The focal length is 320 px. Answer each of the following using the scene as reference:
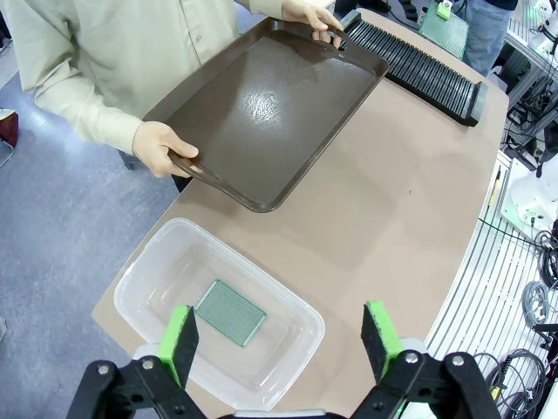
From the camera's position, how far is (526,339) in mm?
682

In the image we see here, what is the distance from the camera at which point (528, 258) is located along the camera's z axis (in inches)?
30.02

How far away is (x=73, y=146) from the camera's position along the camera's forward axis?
1646 mm

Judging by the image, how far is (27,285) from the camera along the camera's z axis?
1.358 meters

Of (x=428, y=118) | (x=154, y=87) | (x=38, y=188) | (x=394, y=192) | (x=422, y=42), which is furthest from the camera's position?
(x=38, y=188)

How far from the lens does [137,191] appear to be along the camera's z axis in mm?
1566

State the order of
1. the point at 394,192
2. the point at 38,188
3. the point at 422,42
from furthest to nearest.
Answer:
the point at 38,188 → the point at 422,42 → the point at 394,192

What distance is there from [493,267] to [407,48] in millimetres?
691

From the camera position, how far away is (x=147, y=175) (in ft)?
5.243

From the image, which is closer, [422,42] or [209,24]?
[209,24]

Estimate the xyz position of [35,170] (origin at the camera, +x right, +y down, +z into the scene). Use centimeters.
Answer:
(-158.7, -27.9, 159.1)

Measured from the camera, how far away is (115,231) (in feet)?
4.899

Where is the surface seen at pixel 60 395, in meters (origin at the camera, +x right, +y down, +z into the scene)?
(-1.177, 0.978, 1.181)

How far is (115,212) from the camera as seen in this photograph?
152.4 centimetres

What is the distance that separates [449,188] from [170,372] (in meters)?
0.734

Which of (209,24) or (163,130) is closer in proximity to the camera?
(163,130)

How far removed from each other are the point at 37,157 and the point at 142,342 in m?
1.819

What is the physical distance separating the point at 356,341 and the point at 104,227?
144.1cm

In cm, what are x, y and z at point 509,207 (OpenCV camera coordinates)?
(71.8, -2.0, 79.7)

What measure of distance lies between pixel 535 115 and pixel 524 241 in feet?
4.690

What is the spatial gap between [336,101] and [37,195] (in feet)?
6.192

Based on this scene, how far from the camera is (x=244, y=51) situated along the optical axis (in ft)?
1.974

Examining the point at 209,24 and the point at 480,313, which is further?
the point at 480,313
